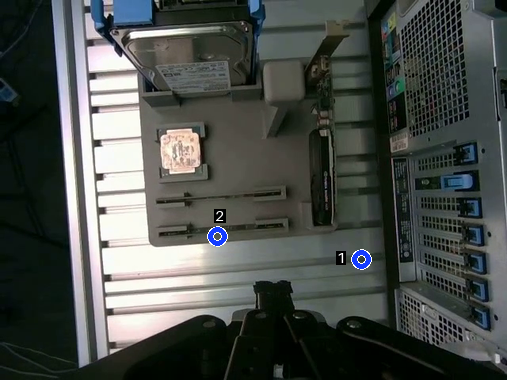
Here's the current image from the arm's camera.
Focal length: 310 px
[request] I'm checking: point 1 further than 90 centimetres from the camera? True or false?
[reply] false
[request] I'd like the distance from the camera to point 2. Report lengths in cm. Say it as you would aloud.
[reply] thirty-six centimetres
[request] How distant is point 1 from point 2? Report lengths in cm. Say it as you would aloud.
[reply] seventeen centimetres
